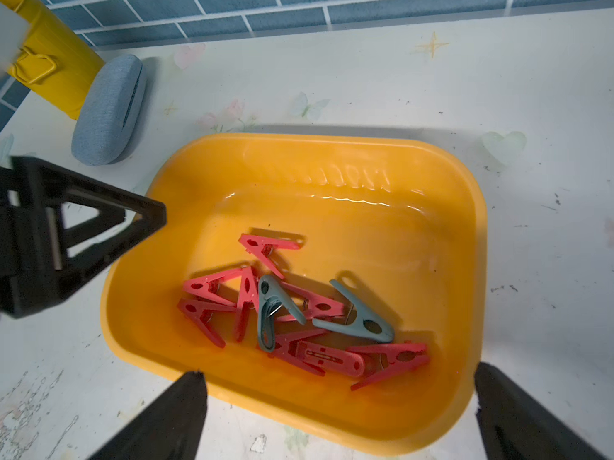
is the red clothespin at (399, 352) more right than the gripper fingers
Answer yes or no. yes
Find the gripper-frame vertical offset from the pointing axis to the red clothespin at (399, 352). Move 0.072 metres down.
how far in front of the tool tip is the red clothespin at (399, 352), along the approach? Estimated 0.072 metres.
